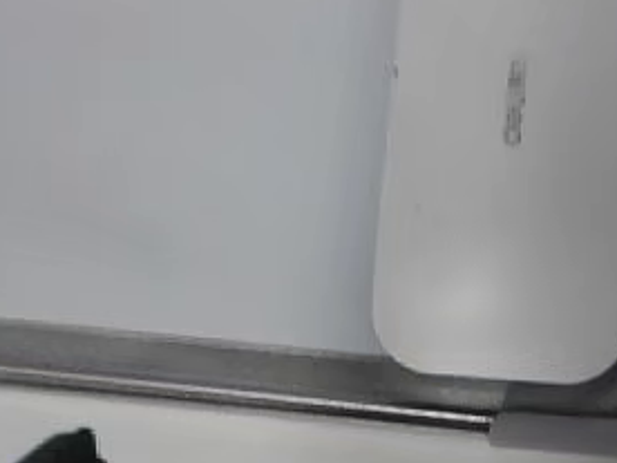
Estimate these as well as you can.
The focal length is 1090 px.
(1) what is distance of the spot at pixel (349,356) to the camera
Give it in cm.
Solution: 28.0 cm.
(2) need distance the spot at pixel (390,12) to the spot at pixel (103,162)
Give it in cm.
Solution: 8.9 cm.
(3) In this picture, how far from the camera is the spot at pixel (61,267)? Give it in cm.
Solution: 30.4 cm.
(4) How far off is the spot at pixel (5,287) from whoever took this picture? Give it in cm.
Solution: 30.5 cm.
